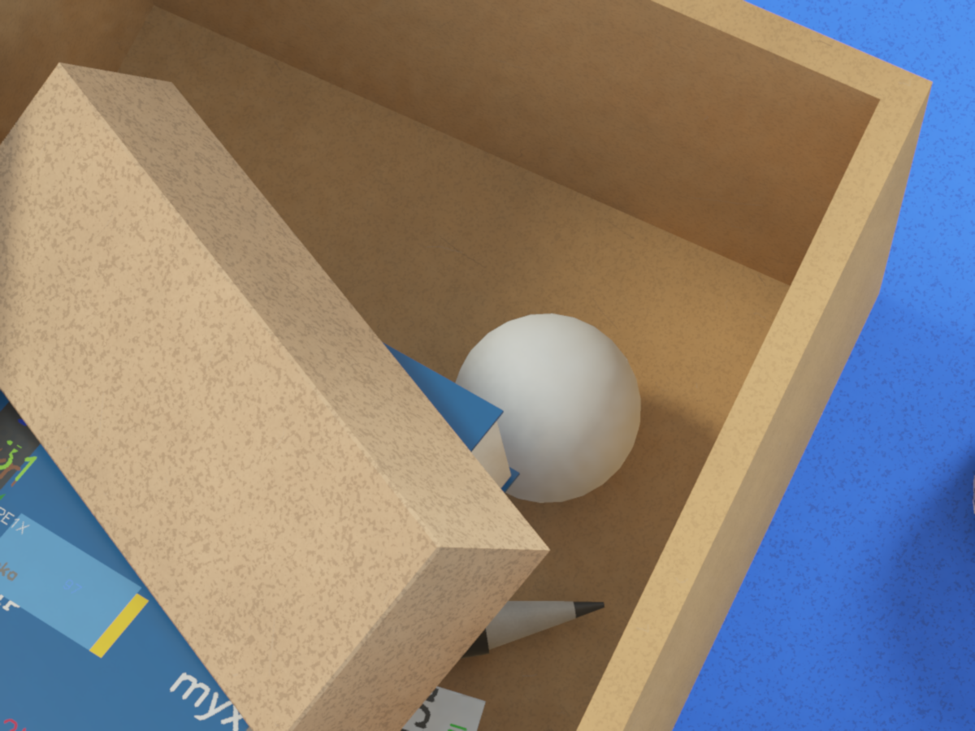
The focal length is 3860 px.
In the real scene, the ball at <556, 403> and the point at <411, 163> are separated by 12.3 cm, point to point.
Looking through the camera, the ball at <556, 403> is about 113.4 cm away.
The estimated depth of the point at <501, 487> from the camera is 108.5 cm.
Measured point to point, the point at <644, 425> and the point at <430, 672> are 18.5 cm apart.
Out of the point at <411, 163> and the point at <116, 393>, the one further from the camera is the point at <411, 163>.
The point at <644, 425> sits 119.3 cm from the camera.
In terms of distance to the camera, between the point at <283, 121> and the point at <176, 457> the larger belongs to the point at <283, 121>.
The picture puts the point at <430, 672> at a depth of 103.1 cm.
